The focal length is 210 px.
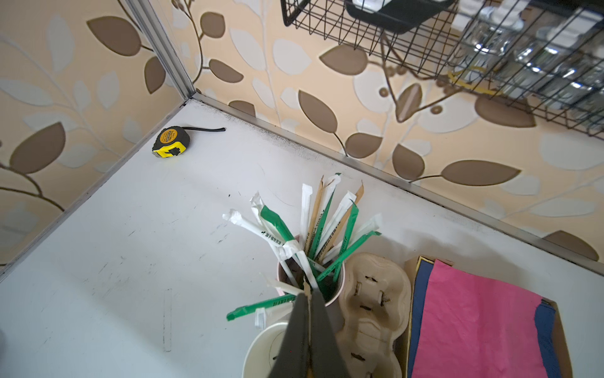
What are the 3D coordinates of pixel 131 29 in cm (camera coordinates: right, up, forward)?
(-39.8, 33.0, 47.7)

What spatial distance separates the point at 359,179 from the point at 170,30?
1.792ft

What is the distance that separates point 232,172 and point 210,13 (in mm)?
299

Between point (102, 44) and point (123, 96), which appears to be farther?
point (123, 96)

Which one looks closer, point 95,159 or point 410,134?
point 410,134

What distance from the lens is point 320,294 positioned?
91mm

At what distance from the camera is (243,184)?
1.616 feet

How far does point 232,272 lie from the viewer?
40.4cm

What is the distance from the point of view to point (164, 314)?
0.37 metres

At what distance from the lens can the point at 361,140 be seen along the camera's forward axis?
0.47m

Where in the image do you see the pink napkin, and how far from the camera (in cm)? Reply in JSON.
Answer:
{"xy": [473, 320], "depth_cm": 30.6}

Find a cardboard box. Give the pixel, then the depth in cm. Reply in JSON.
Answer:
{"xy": [413, 265], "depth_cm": 36.0}

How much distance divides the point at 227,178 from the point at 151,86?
334 mm

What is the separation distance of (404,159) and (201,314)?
1.578 ft

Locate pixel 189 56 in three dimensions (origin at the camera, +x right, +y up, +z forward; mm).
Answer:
(-290, 299, 523)

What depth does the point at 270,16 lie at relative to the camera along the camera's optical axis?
0.36 metres

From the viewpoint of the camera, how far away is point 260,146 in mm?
548

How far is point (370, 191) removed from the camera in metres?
0.48

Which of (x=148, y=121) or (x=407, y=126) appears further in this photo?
(x=148, y=121)
